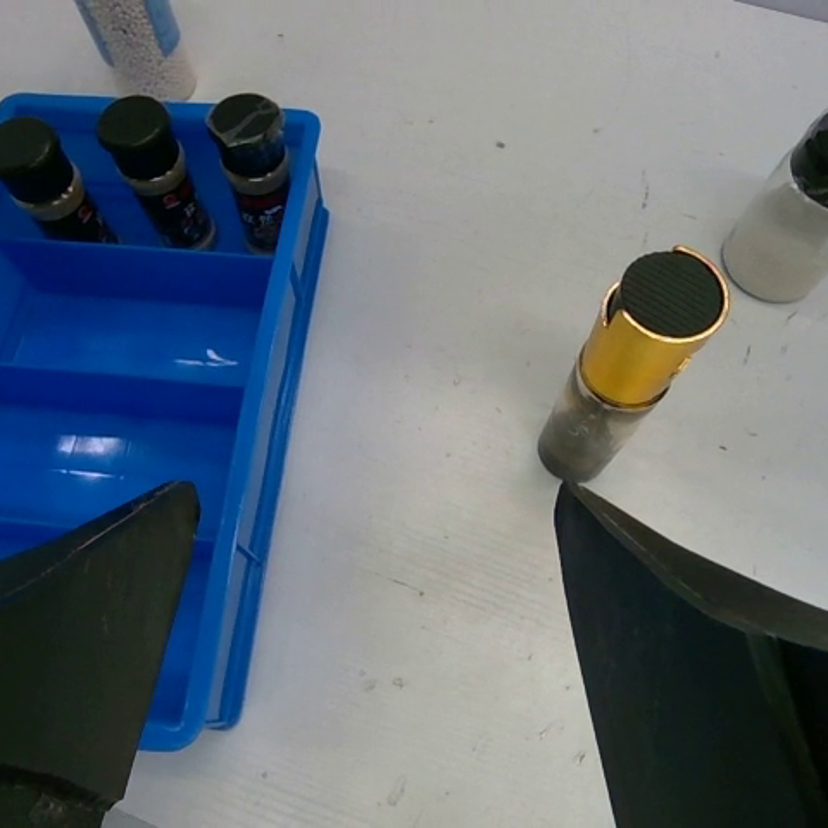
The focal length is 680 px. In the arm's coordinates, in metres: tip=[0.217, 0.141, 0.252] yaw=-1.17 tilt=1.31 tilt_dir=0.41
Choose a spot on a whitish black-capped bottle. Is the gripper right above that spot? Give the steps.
Whitish black-capped bottle: pixel (825, 190)
Where the gripper would land: (402, 634)
Error right in the image ≈ 0.230 m
Error up in the image ≈ 0.221 m
Image right, in the arm's axes = (cos(yaw), sin(yaw)) = (cos(-1.17), sin(-1.17)) = (0.390, -0.921)
Image up, in the arm's axes = (-sin(yaw), cos(yaw)) = (0.921, 0.390)
Move = error right × image right + error up × image up = 0.230 × (0.390, -0.921) + 0.221 × (0.921, 0.390) = (0.293, -0.126) m
New position = tip + move = (0.217, 0.141) + (0.293, -0.126) = (0.510, 0.015) m
Length of the move = √(0.293² + (-0.126)²) = 0.319 m
Lined up (within 0.02 m)? 0.319 ≥ 0.02, so no
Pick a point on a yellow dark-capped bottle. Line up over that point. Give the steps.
Yellow dark-capped bottle: pixel (635, 363)
Where the gripper would land: (402, 634)
Error right in the image ≈ 0.095 m
Error up in the image ≈ 0.085 m
Image right, in the arm's axes = (cos(yaw), sin(yaw)) = (cos(-1.17), sin(-1.17)) = (0.390, -0.921)
Image up, in the arm's axes = (-sin(yaw), cos(yaw)) = (0.921, 0.390)
Move = error right × image right + error up × image up = 0.095 × (0.390, -0.921) + 0.085 × (0.921, 0.390) = (0.115, -0.054) m
New position = tip + move = (0.217, 0.141) + (0.115, -0.054) = (0.332, 0.087) m
Length of the move = √(0.115² + (-0.054)²) = 0.127 m
Lined up already (within 0.02 m)? 0.127 ≥ 0.02, so no
